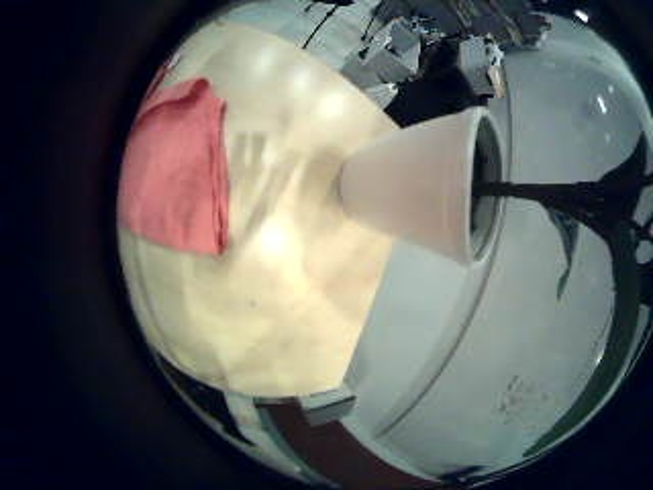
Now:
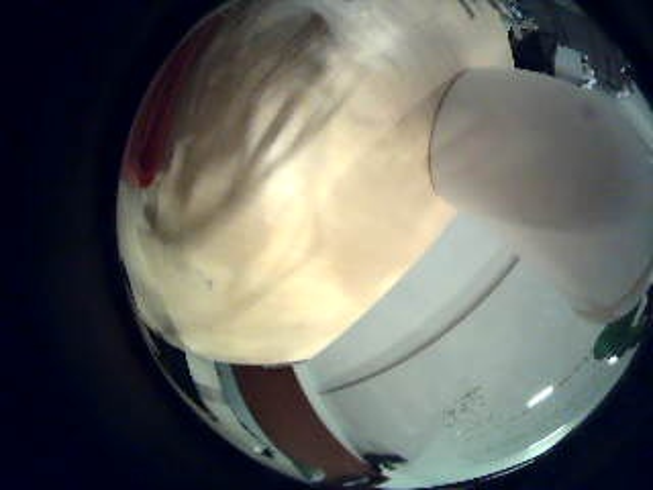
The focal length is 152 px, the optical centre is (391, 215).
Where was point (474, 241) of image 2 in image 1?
hidden
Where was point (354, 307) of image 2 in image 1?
[349, 318]
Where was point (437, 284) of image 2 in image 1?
[438, 296]
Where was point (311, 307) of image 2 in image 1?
[315, 317]
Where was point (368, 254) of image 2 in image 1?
[337, 272]
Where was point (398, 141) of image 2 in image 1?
[326, 212]
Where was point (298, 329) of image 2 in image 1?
[313, 342]
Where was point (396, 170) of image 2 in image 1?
[331, 224]
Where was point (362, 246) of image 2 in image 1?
[331, 267]
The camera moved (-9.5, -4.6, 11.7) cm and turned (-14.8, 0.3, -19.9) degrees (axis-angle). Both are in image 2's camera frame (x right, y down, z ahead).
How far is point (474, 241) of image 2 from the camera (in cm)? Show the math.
Same point in image 1: hidden, so can't triangulate
Estimated depth ≈ 59.5 cm
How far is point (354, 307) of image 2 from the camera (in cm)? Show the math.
Same point in image 1: (349, 318)
Lens distortion: too large to triangulate
Estimated depth ≈ 22.6 cm
